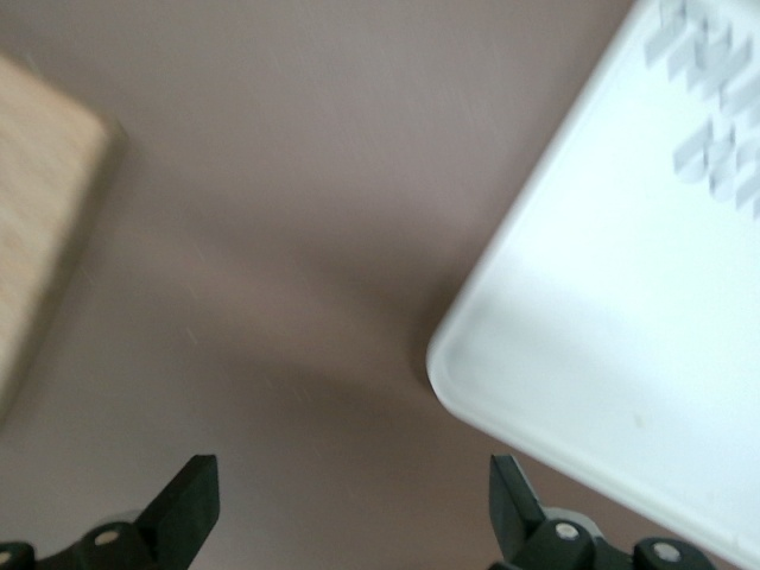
> Along the tool's pointing axis, how far past the tip is the cutting board at <59, 147>?
approx. 10.1 centimetres
> Where does the cutting board at <59, 147> sit laterally compared with the fingertips?
17.0 centimetres left
> For alignment with the cutting board at <59, 147>, how much vertical motion in the tool frame does the gripper need?
13.3 centimetres up
